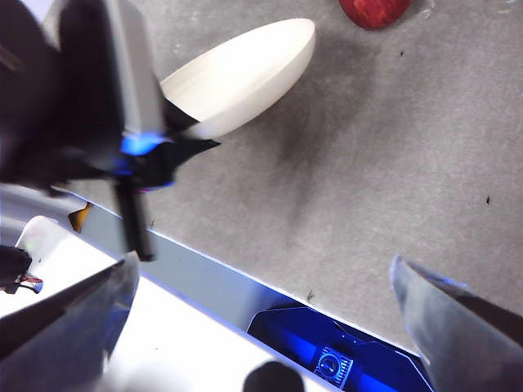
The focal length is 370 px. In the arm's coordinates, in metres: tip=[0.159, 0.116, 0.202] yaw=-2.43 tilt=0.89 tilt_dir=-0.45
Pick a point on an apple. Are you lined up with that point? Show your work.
Apple: pixel (369, 14)
Spot straight below the gripper: (372, 320)
Error right in the image ~ 0.035 m
Error up in the image ~ 0.264 m
Image right, in the arm's axes = (cos(yaw), sin(yaw)) = (cos(-2.43), sin(-2.43)) = (-0.757, -0.653)
Image up, in the arm's axes = (-sin(yaw), cos(yaw)) = (0.653, -0.757)
Move = error right * image right + error up * image up = 0.035 * (-0.757, -0.653) + 0.264 * (0.653, -0.757) = (0.146, -0.223) m
New position = tip + move = (0.159, 0.116) + (0.146, -0.223) = (0.305, -0.107) m
Length of the move = sqrt(0.146**2 + (-0.223)**2) = 0.267 m
Lined up (within 0.02 m)? 0.267 >= 0.02, so no
